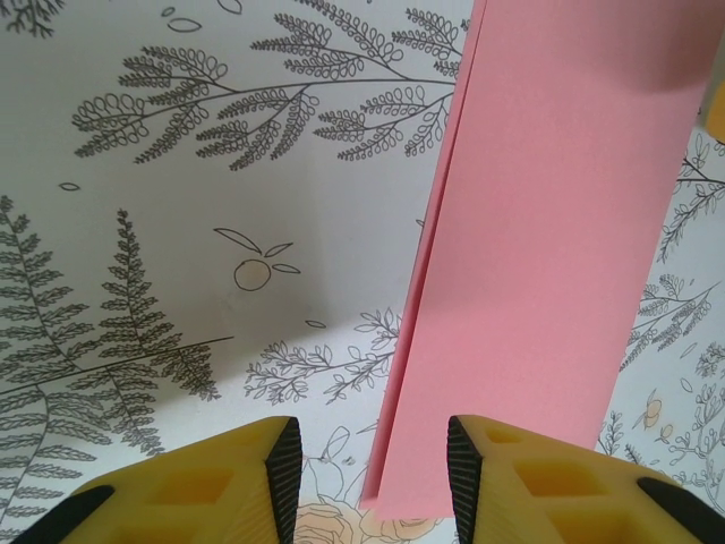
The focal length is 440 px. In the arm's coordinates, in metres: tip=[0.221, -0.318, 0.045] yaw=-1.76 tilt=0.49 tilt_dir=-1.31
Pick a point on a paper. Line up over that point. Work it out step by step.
Paper: pixel (578, 113)
Going straight down, the gripper lands at: (325, 374)
Gap right in the image ≈ 0.083 m
Gap up in the image ≈ 0.070 m
Image right, in the arm's axes = (cos(yaw), sin(yaw)) = (cos(-1.76), sin(-1.76)) = (-0.188, -0.982)
Image up, in the arm's axes = (-sin(yaw), cos(yaw)) = (0.982, -0.188)
Move = gap right × image right + gap up × image up = 0.083 × (-0.188, -0.982) + 0.070 × (0.982, -0.188) = (0.053, -0.095) m
Target = tip + move = (0.221, -0.318) + (0.053, -0.095) = (0.274, -0.413) m
Distance to move = √(0.053² + (-0.095)²) = 0.109 m
Already lined up (within 0.02 m)? 0.109 ≥ 0.02, so no
